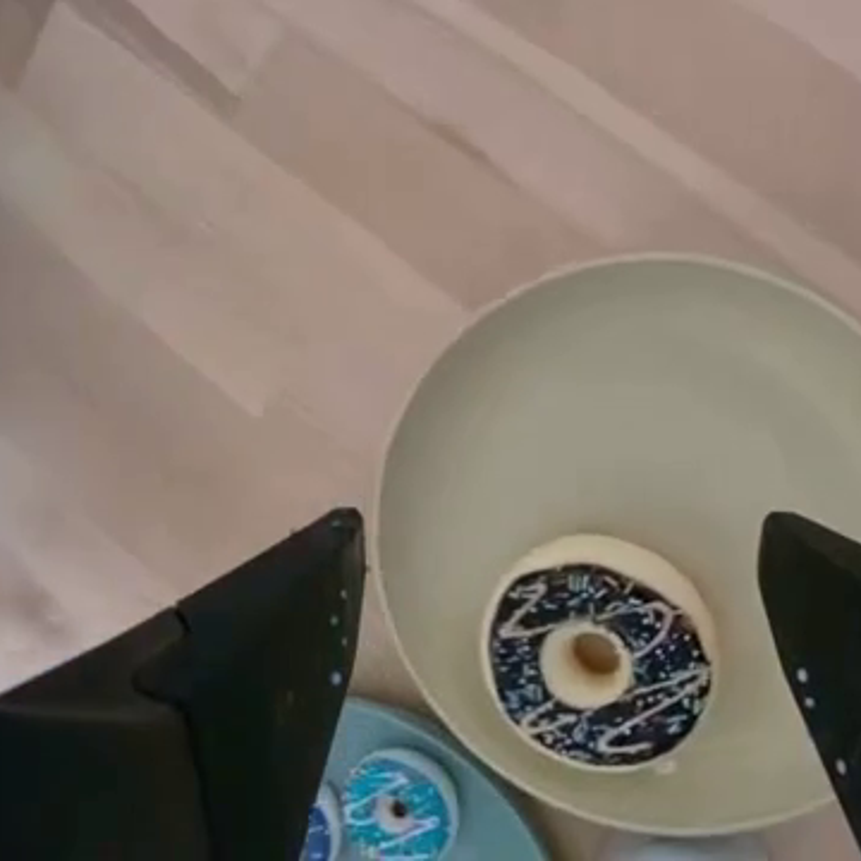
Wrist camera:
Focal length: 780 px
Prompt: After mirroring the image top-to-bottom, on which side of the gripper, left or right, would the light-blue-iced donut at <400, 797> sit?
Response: Left.

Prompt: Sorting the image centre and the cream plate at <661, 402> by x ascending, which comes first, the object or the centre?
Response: The centre.

